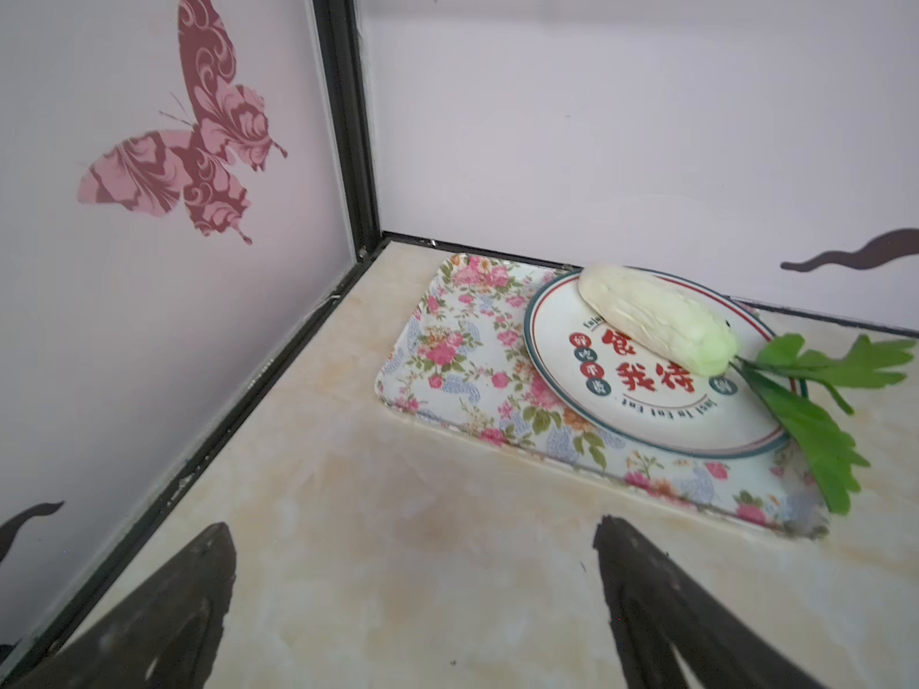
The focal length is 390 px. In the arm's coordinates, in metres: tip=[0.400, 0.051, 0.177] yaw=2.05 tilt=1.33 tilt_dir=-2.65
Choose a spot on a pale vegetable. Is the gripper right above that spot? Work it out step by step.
Pale vegetable: at (653, 321)
Spot straight below the gripper: (421, 678)
Gap right in the image ≈ 0.187 m
Gap up in the image ≈ 0.193 m
Image right, in the arm's axes = (cos(yaw), sin(yaw)) = (cos(2.05), sin(2.05)) = (-0.461, 0.887)
Image up, in the arm's axes = (-sin(yaw), cos(yaw)) = (-0.887, -0.461)
Move = gap right × image right + gap up × image up = 0.187 × (-0.461, 0.887) + 0.193 × (-0.887, -0.461) = (-0.257, 0.077) m
Target = tip + move = (0.400, 0.051) + (-0.257, 0.077) = (0.143, 0.128) m
Distance to move = √((-0.257)² + 0.077²) = 0.268 m
Lined up (within 0.02 m)? 0.268 ≥ 0.02, so no
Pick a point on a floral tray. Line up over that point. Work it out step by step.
Floral tray: at (450, 369)
Spot straight below the gripper: (421, 678)
Gap right in the image ≈ 0.029 m
Gap up in the image ≈ 0.186 m
Image right, in the arm's axes = (cos(yaw), sin(yaw)) = (cos(2.05), sin(2.05)) = (-0.461, 0.887)
Image up, in the arm's axes = (-sin(yaw), cos(yaw)) = (-0.887, -0.461)
Move = gap right × image right + gap up × image up = 0.029 × (-0.461, 0.887) + 0.186 × (-0.887, -0.461) = (-0.178, -0.060) m
Target = tip + move = (0.400, 0.051) + (-0.178, -0.060) = (0.222, -0.009) m
Distance to move = √((-0.178)² + (-0.060)²) = 0.188 m
Lined up to begin with (within 0.02 m)? 0.188 ≥ 0.02, so no
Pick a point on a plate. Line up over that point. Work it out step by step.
Plate: at (659, 411)
Spot straight below the gripper: (421, 678)
Gap right in the image ≈ 0.176 m
Gap up in the image ≈ 0.136 m
Image right, in the arm's axes = (cos(yaw), sin(yaw)) = (cos(2.05), sin(2.05)) = (-0.461, 0.887)
Image up, in the arm's axes = (-sin(yaw), cos(yaw)) = (-0.887, -0.461)
Move = gap right × image right + gap up × image up = 0.176 × (-0.461, 0.887) + 0.136 × (-0.887, -0.461) = (-0.202, 0.093) m
Target = tip + move = (0.400, 0.051) + (-0.202, 0.093) = (0.198, 0.144) m
Distance to move = √((-0.202)² + 0.093²) = 0.222 m
Lined up to begin with (within 0.02 m)? 0.222 ≥ 0.02, so no
